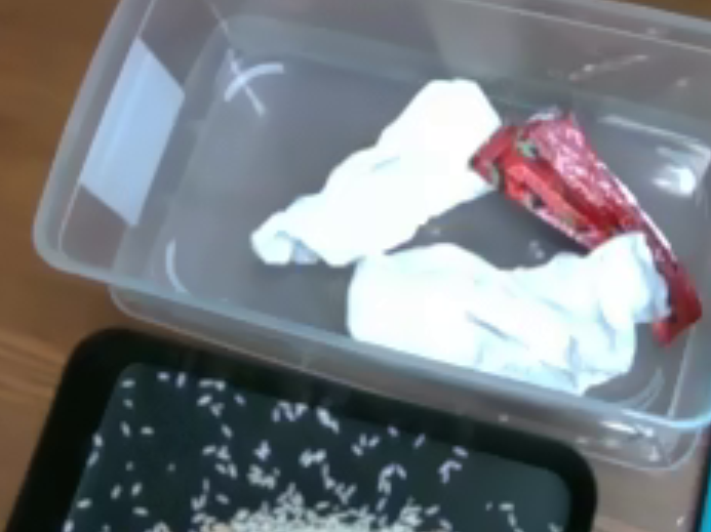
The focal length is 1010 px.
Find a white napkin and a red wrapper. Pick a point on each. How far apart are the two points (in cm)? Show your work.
White napkin: pixel (537, 327), depth ≈ 49.3 cm
Red wrapper: pixel (537, 161), depth ≈ 51.0 cm
Offset across the image ≈ 8.4 cm
Depth offset = 51.0 − 49.3 = 1.7 cm
Distance = √(offset across the image² + depth offset²) = √(8.4² + 1.7²) = 8.6 cm
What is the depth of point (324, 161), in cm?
55.8
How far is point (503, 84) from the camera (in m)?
0.549
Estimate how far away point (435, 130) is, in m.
0.534
